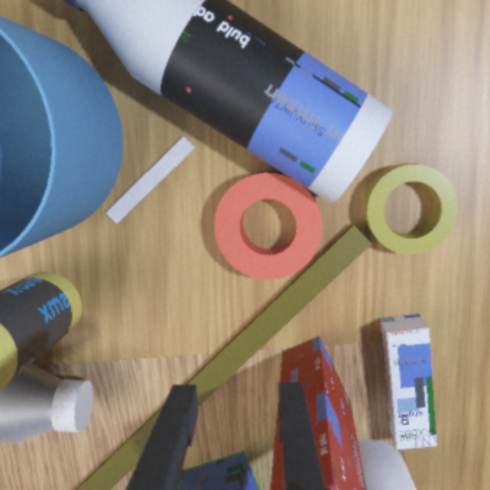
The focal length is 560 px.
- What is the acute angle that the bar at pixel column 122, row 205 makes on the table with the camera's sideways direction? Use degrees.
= 44
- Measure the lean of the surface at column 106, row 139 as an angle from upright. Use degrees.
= 1
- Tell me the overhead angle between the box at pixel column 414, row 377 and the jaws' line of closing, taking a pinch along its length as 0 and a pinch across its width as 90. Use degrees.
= 83
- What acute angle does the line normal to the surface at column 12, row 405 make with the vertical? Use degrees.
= 33
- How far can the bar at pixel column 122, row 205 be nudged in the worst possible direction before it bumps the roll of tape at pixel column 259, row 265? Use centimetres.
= 3
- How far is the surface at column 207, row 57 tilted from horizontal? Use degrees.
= 1
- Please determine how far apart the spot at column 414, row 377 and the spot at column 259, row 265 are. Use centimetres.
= 11
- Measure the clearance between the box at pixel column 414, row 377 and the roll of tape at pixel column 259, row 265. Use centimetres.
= 6
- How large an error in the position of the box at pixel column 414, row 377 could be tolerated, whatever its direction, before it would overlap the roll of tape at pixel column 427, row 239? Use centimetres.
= 4
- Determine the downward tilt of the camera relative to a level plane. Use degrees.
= 78
